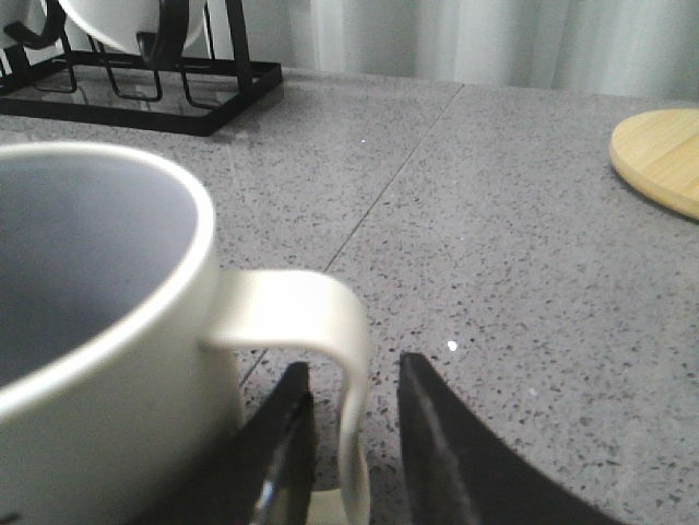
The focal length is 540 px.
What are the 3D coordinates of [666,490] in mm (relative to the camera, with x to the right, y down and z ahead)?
(87, 65, 147)

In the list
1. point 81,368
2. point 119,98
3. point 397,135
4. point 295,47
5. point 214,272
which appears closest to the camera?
point 81,368

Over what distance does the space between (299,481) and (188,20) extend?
0.276 m

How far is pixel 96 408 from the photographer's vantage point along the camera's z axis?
0.063 m

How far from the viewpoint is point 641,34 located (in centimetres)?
41.0

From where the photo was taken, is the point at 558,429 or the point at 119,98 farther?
the point at 119,98

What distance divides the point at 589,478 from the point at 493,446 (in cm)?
9.4

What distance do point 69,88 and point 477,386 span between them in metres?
0.426

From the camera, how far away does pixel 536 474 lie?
7.1 cm

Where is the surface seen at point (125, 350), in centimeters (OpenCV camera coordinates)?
(-2.6, 1.2, 6.4)

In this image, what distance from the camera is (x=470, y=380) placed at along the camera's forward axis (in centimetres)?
18.2

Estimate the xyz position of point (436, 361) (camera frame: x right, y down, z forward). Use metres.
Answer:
(0.032, 0.039, 0.189)

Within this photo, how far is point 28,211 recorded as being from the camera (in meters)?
0.109

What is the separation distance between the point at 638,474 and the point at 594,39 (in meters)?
0.386

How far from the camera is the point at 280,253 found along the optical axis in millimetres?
249

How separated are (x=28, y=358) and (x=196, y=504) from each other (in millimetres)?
76

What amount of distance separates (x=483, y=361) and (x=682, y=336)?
75 millimetres

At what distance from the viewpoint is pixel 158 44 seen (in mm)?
302

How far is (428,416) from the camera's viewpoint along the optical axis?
0.284ft

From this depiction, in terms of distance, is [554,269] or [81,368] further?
[554,269]

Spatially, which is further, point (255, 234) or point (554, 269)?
point (255, 234)

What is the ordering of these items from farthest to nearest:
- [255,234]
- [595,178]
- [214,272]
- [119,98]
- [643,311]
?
1. [119,98]
2. [595,178]
3. [255,234]
4. [643,311]
5. [214,272]

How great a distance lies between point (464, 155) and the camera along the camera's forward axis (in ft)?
1.087
